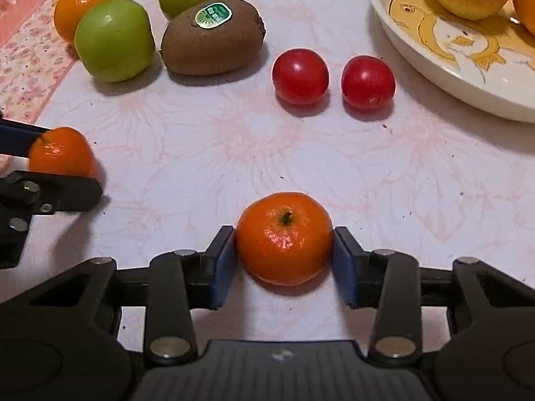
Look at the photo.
Viewing this photo the right way up, on which side of the apple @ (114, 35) does the kiwi appear: left or right?
right
Turn the picture a quarter turn clockwise: would the kiwi be above or below the apple?
below
Should a person facing the camera turn left to look at the bowl @ (488, 64)?
yes
